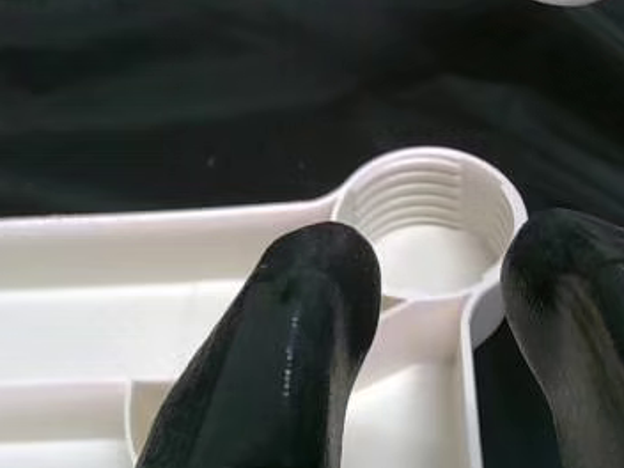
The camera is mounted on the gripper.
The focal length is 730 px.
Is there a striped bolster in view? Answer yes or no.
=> no
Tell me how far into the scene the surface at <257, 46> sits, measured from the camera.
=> 12.7 inches
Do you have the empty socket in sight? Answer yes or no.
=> yes
